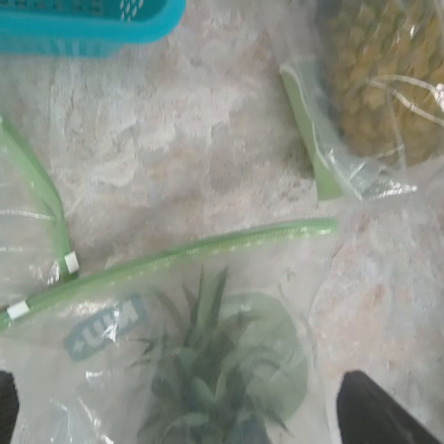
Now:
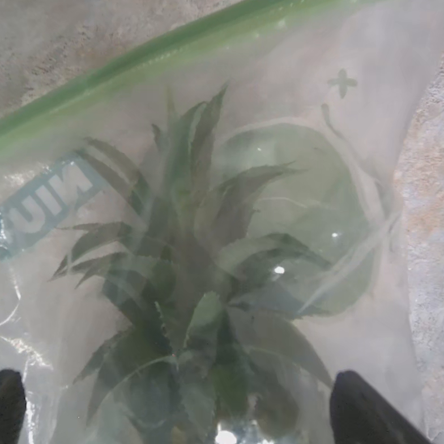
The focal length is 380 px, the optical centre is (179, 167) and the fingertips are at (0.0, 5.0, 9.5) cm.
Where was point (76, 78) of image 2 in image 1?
[145, 252]
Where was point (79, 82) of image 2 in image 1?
[150, 257]
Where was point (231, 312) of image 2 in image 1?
[235, 393]
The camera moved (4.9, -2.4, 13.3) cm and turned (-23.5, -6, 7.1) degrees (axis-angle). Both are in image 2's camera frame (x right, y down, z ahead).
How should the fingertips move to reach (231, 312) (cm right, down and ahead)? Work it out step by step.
Same point in image 1: (235, 393)
Lens distortion: small, but non-square pixels can throw off triangulation
Depth by eye: about 14.7 cm
Right of the camera: about 2.0 cm
Down from the camera: about 5.3 cm
From the fingertips = (right, down, depth) - fingertips = (2.0, 5.3, 14.7) - (0.0, 5.0, 9.5) = (2.0, 0.3, 5.2) cm
Between the fingers? no
